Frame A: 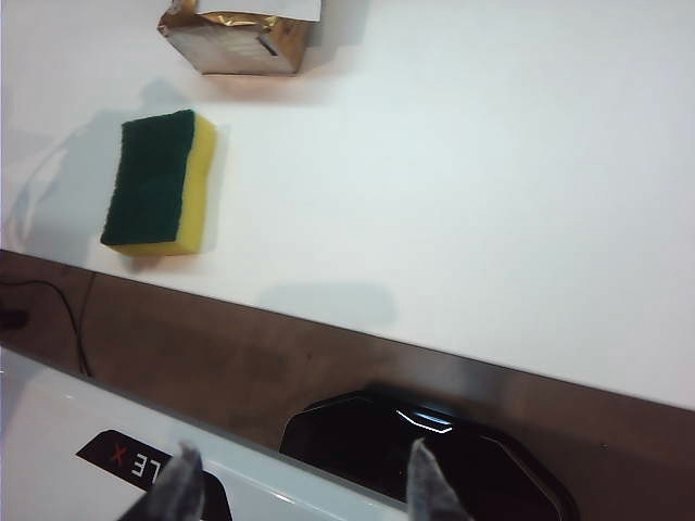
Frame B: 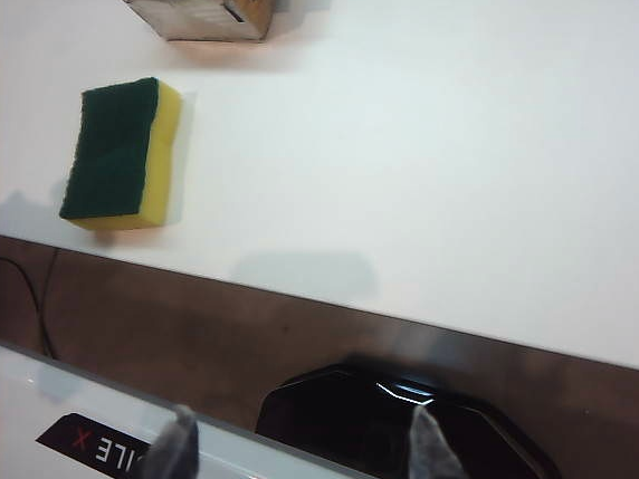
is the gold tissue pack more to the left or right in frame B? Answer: left
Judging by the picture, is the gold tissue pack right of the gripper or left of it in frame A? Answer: left
